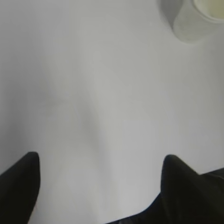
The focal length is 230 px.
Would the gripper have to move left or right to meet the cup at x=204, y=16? right
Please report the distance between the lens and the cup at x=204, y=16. 11.4 inches
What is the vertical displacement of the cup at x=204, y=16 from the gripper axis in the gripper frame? up 2.8 inches
